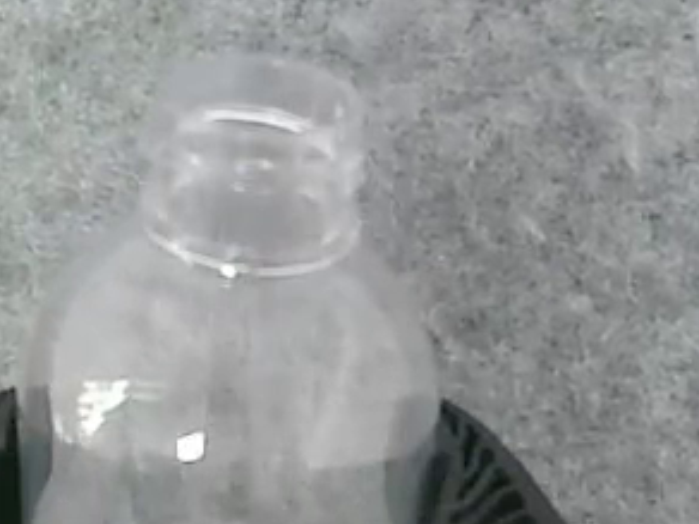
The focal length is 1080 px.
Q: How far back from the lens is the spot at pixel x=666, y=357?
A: ~0.227 m
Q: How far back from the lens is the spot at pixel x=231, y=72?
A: ~0.234 m
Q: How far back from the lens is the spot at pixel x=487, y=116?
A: ~0.236 m
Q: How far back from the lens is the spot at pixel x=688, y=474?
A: ~0.222 m
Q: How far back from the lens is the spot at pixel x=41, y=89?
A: ~0.230 m
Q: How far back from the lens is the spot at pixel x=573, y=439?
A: ~0.221 m
